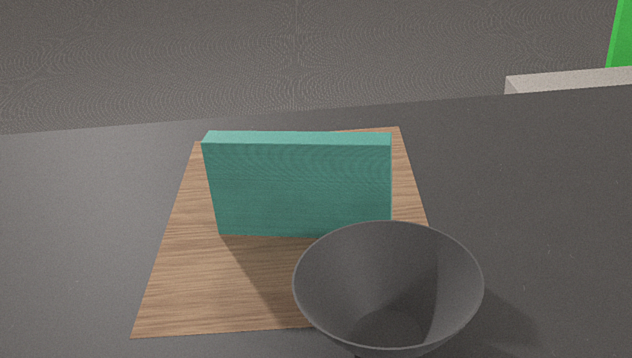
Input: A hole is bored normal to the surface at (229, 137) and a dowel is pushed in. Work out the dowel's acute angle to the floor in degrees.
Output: 90°
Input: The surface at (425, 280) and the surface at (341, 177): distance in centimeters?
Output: 15.2 cm
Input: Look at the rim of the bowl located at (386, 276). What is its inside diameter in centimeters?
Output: 16.8 cm
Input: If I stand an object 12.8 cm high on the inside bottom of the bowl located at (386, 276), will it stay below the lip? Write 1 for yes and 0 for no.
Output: 0
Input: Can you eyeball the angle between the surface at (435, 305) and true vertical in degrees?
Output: 37°
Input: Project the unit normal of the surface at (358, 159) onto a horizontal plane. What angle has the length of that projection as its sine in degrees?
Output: 90°
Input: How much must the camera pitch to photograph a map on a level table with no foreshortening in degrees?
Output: 58°
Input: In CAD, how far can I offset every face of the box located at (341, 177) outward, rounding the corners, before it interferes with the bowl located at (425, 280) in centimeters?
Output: 6.5 cm
